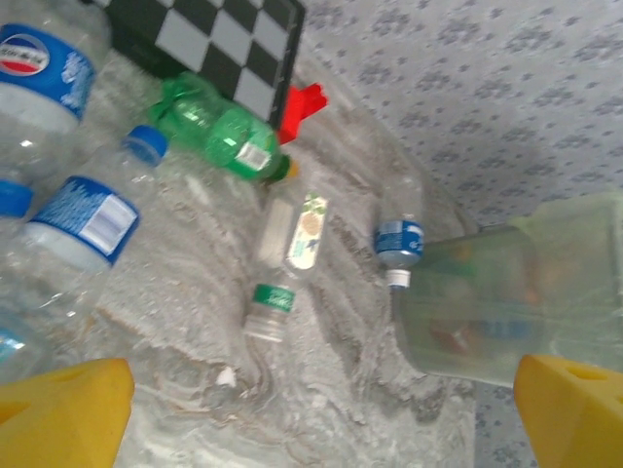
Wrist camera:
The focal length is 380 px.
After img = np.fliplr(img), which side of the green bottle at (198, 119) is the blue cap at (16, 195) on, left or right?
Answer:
Right.
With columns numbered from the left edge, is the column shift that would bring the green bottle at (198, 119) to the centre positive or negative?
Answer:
Positive.
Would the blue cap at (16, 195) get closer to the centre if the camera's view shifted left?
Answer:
Yes.
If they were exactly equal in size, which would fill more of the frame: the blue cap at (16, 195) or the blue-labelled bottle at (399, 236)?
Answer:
The blue cap.
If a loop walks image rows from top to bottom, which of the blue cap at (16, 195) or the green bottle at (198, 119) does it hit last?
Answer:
The blue cap.
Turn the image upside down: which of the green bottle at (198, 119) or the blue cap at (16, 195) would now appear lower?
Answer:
The green bottle.
